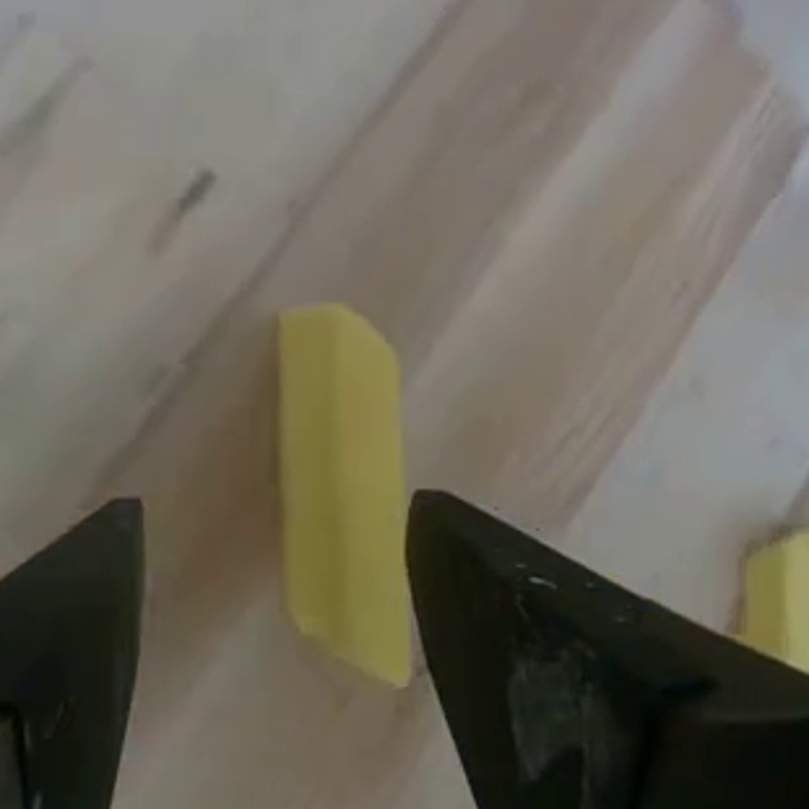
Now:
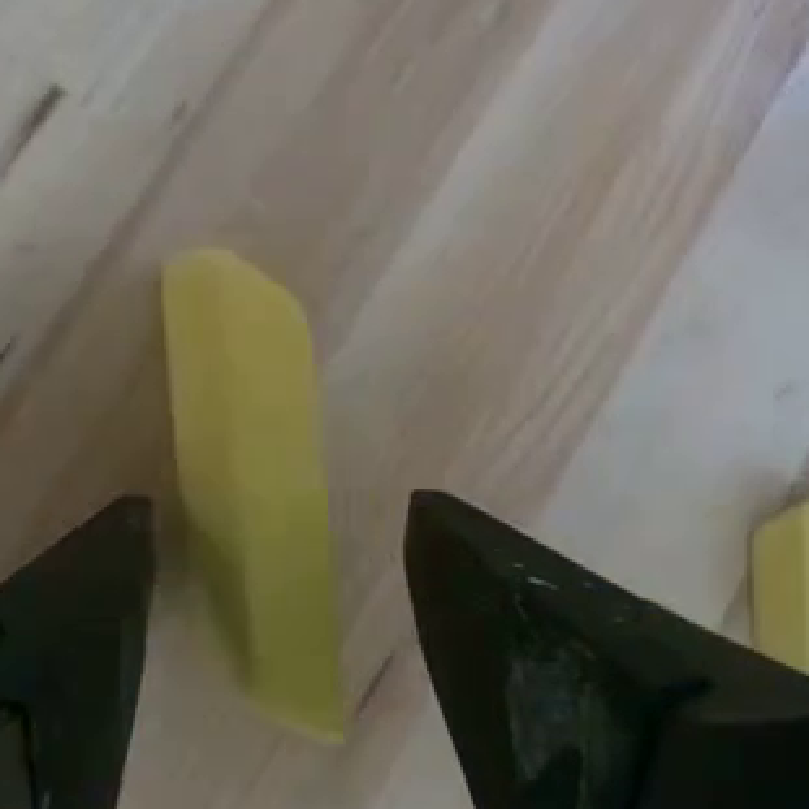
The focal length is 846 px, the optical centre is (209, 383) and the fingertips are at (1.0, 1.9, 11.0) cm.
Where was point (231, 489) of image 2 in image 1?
[331, 491]
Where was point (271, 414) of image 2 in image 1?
[366, 432]
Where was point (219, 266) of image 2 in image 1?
[331, 316]
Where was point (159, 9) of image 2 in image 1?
[286, 120]
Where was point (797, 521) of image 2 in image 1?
[778, 554]
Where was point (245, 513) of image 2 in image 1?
[341, 509]
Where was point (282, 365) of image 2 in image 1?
[371, 395]
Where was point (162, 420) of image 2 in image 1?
[273, 434]
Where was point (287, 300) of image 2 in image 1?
[383, 344]
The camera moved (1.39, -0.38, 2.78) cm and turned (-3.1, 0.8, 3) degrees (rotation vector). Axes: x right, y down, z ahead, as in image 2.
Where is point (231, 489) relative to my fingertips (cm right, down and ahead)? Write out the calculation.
Same point in image 1: (331, 491)
Lens distortion: small
Without the rotation = (331, 491) rotated by (3.1, -0.8, -3) degrees = (323, 438)
Shift in x = 323 - 231 = 92 px
Pixels from centre = 323 - 209 = 114 px
Depth = (focal length * move right - pixels from centre * move ahead) / shift = (846 * 1.39 - 114 * 2.78) / 92 = (1175.94 - 316.92) / 92 = 859.02 / 92 = 9.3 cm
Right of the camera = (x - centre x) * depth / focal length = (231 - 209) * 9.3 / 846 = 0.2 cm
Down from the camera = (y - centre y) * depth / focal length = (489 - 383) * 9.3 / 846 = 1.2 cm
Offset = (right, down, depth) - fingertips = (0.2, 1.2, 9.3) - (1.0, 1.9, 11.0) = (-0.8, -0.7, -1.7) cm
Between the fingers? maybe
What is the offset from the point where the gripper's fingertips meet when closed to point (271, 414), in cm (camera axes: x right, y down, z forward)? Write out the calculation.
Same point in image 1: (366, 432)
Lens distortion: small
Without the rotation = (366, 432) rotated by (3.1, -0.8, -3) degrees = (355, 378)
Shift in x = 355 - 271 = 84 px
Pixels from centre = 355 - 209 = 146 px
Depth = (focal length * move right - pixels from centre * move ahead) / shift = (846 * 1.39 - 146 * 2.78) / 84 = (1175.94 - 405.88) / 84 = 770.06 / 84 = 9.2 cm
Right of the camera = (x - centre x) * depth / focal length = (271 - 209) * 9.2 / 846 = 0.7 cm
Down from the camera = (y - centre y) * depth / focal length = (414 - 383) * 9.2 / 846 = 0.3 cm
Offset = (right, down, depth) - fingertips = (0.7, 0.3, 9.2) - (1.0, 1.9, 11.0) = (-0.3, -1.6, -1.8) cm
Between the fingers? no
